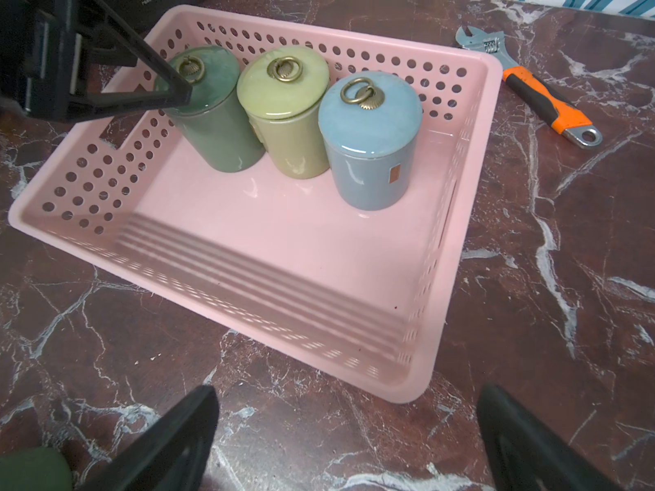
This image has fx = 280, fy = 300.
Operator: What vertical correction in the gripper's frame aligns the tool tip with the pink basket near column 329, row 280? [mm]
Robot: 58 mm down
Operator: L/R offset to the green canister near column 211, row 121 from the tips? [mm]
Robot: 122 mm to the left
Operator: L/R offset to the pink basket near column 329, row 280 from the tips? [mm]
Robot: 17 mm to the left
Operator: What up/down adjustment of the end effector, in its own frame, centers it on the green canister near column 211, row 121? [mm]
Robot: 67 mm up
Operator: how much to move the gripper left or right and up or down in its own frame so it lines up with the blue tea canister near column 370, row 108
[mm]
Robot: 16 mm to the right, 79 mm up
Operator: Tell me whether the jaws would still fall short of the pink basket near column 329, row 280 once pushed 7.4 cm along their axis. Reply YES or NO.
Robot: YES
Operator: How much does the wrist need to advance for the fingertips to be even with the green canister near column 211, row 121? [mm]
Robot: 202 mm
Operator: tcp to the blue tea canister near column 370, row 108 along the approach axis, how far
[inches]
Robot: 6.3 in
